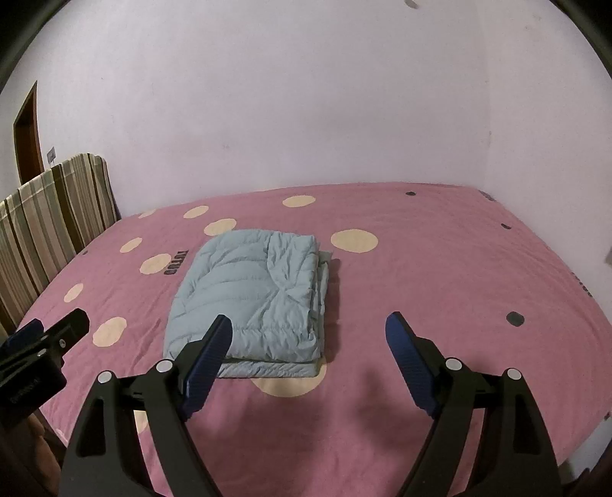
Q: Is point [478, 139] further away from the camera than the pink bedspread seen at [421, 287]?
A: Yes
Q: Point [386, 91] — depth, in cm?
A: 68.9 centimetres
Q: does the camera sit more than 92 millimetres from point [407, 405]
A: Yes
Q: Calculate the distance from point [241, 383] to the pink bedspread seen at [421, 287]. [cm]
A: 33.5 centimetres
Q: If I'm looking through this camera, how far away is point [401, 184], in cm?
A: 85.4 centimetres
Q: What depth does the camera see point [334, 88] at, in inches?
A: 27.5 inches
